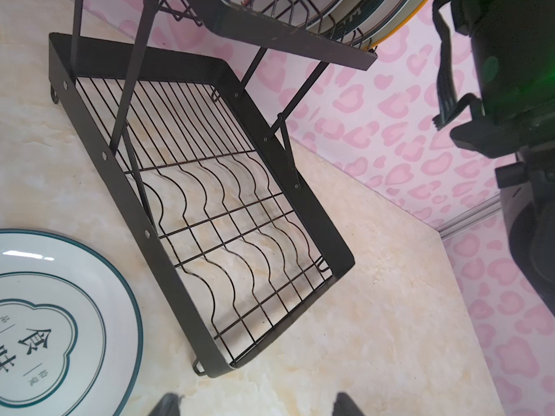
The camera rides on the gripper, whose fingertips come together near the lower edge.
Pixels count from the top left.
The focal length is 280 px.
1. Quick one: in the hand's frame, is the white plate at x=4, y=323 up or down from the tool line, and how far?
Down: 7.3 cm
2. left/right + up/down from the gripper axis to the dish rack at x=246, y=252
Left: 0.7 cm and down: 10.4 cm
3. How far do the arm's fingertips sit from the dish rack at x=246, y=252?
32.8 cm
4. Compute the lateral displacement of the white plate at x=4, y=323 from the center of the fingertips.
Left: 21.1 cm
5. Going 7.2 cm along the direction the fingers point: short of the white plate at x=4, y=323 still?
Yep
